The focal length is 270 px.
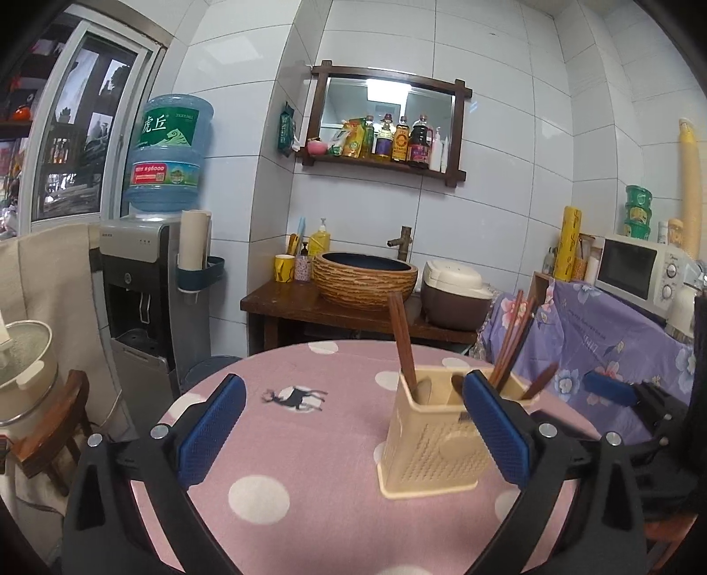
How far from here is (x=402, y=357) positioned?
10.14 inches

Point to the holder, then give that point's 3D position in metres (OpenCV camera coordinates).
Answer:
(433, 442), at (0.076, 0.140, 0.225)

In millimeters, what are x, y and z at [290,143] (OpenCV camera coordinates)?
(-234, -564, 871)

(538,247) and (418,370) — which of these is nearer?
(418,370)

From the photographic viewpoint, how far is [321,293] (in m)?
0.960

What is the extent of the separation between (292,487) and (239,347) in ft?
2.610

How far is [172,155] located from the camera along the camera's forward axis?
58.0cm

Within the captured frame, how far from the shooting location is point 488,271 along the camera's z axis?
122.6cm

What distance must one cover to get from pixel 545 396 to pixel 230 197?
3.539 ft

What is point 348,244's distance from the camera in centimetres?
123.2

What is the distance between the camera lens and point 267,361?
0.521m

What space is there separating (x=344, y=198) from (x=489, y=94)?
95.8cm

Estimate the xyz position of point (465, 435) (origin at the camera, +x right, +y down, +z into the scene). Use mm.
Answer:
(108, 135, 224)

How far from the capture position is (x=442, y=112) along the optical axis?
1.033 metres

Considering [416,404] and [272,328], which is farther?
[272,328]

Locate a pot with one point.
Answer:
(27, 376)

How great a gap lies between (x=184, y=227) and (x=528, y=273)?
150.5cm

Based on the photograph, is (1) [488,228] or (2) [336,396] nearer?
(2) [336,396]

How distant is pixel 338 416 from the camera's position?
397 mm
